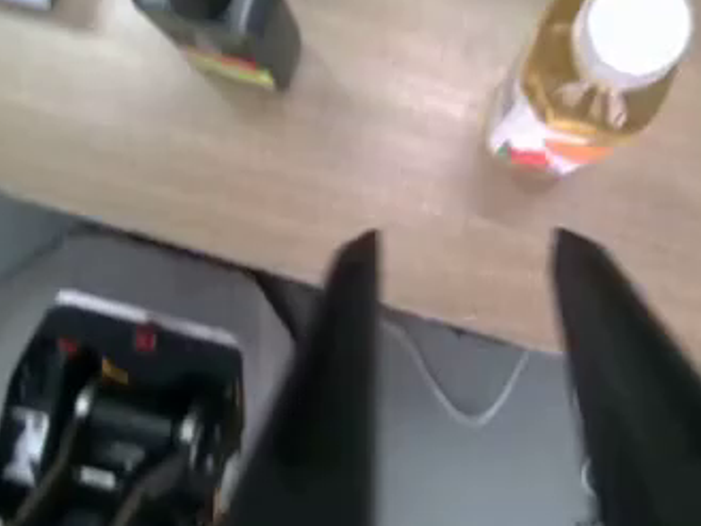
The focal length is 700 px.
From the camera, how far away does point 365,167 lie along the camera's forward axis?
0.433 metres

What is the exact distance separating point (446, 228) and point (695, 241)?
0.511ft

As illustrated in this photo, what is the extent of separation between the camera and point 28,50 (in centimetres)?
45.2

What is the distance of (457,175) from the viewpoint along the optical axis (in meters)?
0.429

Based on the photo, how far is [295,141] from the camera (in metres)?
0.437

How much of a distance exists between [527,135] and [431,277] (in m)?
0.125

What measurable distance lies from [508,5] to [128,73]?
0.238 meters

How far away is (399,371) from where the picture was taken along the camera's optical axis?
3.794 ft

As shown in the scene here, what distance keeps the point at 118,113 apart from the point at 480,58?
0.226 meters

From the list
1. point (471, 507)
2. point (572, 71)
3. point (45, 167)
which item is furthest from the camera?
point (471, 507)

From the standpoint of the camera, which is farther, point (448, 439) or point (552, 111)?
point (448, 439)

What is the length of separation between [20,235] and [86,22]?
2.725 ft

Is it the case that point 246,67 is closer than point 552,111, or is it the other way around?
point 552,111

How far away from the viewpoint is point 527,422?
113.3 centimetres

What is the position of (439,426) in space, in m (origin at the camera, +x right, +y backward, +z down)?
(0.151, -1.141, 0.272)

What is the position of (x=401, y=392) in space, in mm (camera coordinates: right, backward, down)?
(88, -1151, 216)

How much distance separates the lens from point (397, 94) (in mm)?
434

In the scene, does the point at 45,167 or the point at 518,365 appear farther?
the point at 518,365

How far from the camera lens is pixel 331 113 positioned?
0.437 m

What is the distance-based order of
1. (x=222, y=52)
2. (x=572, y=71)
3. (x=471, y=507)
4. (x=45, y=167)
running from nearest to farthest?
(x=572, y=71) → (x=222, y=52) → (x=45, y=167) → (x=471, y=507)

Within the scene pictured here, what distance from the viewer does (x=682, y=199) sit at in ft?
1.381

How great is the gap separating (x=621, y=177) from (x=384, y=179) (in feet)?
0.480

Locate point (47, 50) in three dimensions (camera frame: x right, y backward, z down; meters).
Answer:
(-0.184, -0.452, -0.131)
